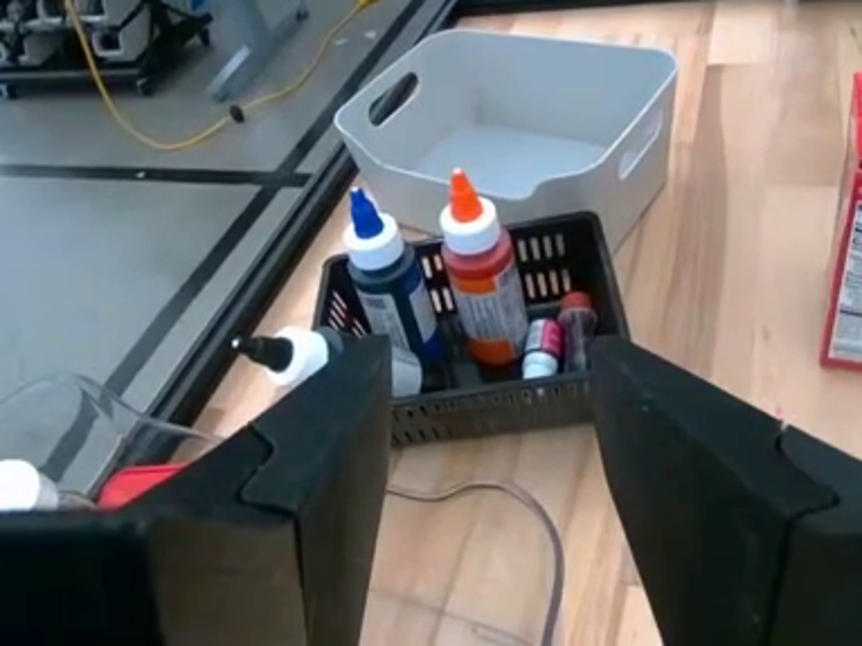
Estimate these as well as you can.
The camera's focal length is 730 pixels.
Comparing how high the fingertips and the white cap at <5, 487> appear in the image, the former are higher.
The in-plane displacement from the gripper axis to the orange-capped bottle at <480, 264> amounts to 1 inch right and 3 inches down.
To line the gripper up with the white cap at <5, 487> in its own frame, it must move 5 inches down.
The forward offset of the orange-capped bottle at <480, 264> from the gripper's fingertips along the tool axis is 9 inches.
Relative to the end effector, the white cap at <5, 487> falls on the left.
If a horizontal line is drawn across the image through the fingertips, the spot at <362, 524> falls below it.
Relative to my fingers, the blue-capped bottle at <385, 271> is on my left.
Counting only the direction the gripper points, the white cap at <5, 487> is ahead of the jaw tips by 5 inches.
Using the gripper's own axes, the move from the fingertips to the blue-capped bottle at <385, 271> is 1 inch left, 3 inches down and 9 inches forward.
